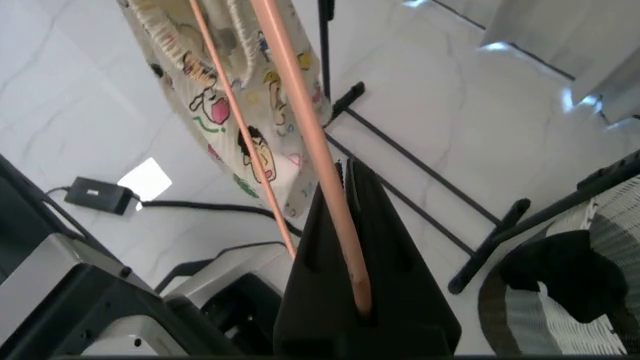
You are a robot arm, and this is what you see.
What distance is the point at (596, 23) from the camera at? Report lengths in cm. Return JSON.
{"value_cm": 108.8}
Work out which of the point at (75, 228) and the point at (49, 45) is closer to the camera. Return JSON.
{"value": "point at (75, 228)"}
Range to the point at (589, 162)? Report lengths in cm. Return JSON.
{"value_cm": 113.6}
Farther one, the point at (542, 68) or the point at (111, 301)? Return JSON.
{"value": "point at (542, 68)"}
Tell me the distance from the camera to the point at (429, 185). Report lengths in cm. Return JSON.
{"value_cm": 113.2}
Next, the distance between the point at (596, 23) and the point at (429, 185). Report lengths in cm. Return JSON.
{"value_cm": 78.7}
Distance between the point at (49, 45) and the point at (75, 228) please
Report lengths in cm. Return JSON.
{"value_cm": 157.6}
